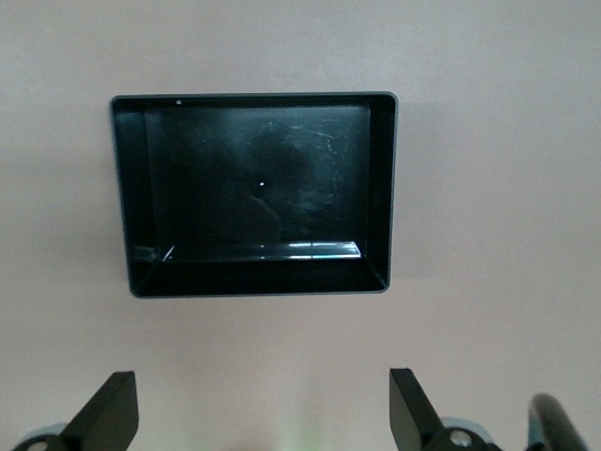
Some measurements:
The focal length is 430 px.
up/down move to align with the black box located at [377, 191] (tool frame) - 5cm up
fingers to the black box located at [377, 191] forward along the gripper's axis - 40cm
the black box located at [377, 191] left or right of hand - Right
